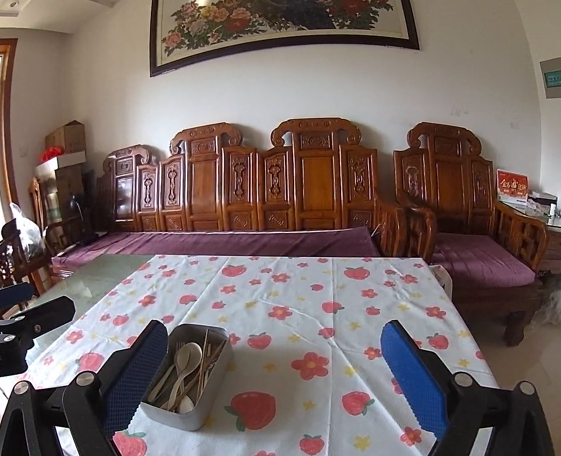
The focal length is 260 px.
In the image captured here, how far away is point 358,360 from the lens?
17.08 inches

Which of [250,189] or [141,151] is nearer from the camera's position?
[250,189]

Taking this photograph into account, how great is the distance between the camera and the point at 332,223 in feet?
4.872

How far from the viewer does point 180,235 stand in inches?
61.03

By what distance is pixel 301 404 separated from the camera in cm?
35.0

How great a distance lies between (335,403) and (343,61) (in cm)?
164.5

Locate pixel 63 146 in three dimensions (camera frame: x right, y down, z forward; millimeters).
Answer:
(-1787, -735, 1560)

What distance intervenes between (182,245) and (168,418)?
46.24 inches

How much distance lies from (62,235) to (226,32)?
1822mm

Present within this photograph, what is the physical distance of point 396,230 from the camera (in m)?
0.921

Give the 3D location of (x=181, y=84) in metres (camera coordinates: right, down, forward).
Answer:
(-0.664, -1.003, 1.533)

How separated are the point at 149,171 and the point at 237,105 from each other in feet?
2.554

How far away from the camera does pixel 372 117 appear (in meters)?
1.401

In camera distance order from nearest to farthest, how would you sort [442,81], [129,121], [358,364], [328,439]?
1. [328,439]
2. [358,364]
3. [442,81]
4. [129,121]

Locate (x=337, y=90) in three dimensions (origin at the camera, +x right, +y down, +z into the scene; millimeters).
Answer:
(340, -824, 1394)

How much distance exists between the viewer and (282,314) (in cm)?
59.3

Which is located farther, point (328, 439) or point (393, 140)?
point (393, 140)

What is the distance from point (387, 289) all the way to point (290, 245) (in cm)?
67.8

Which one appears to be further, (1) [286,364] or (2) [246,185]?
(2) [246,185]

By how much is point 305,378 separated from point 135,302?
534mm

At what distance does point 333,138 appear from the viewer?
143.6cm

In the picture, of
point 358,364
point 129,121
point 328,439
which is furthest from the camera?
point 129,121

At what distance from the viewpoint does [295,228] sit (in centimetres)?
152.9
